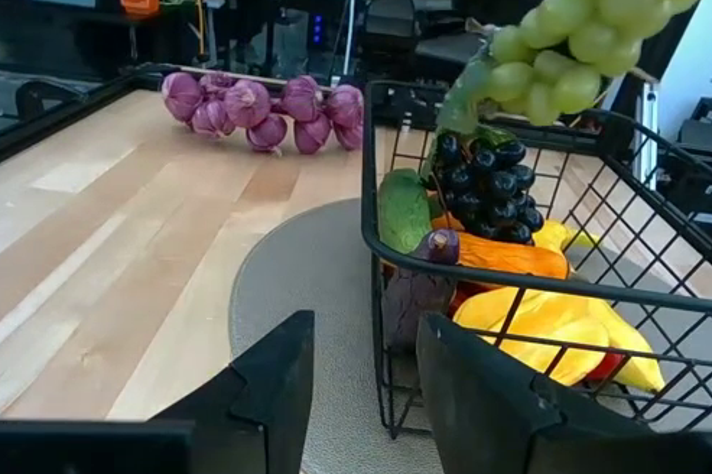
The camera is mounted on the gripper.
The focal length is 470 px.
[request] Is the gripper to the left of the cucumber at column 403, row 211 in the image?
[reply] yes
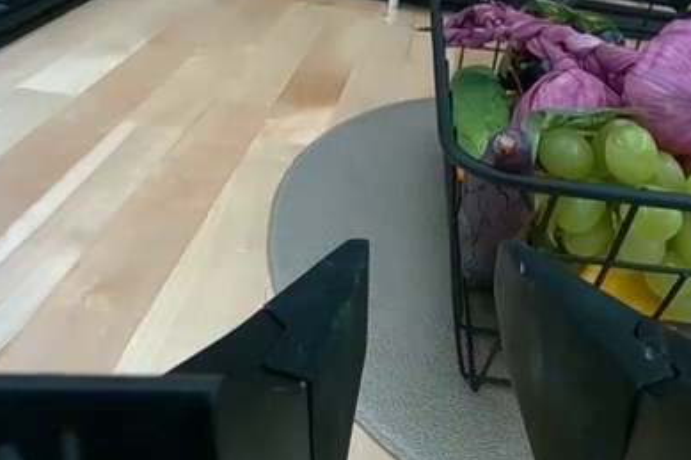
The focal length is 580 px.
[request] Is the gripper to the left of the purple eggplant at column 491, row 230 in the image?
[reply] yes
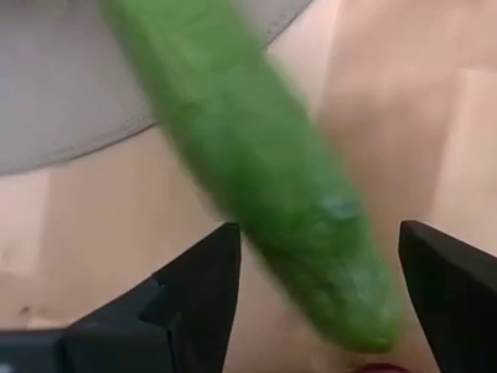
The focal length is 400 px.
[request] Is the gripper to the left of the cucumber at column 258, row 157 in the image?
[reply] no
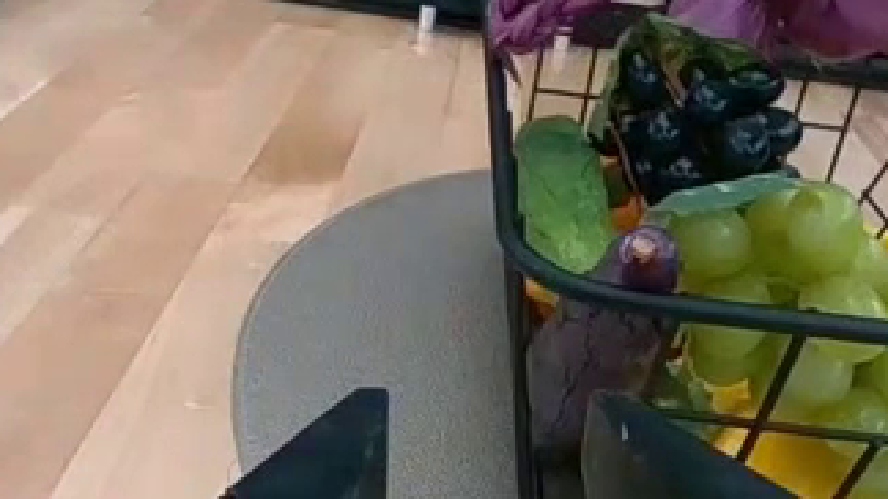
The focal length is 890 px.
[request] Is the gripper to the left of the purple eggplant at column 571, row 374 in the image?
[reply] yes
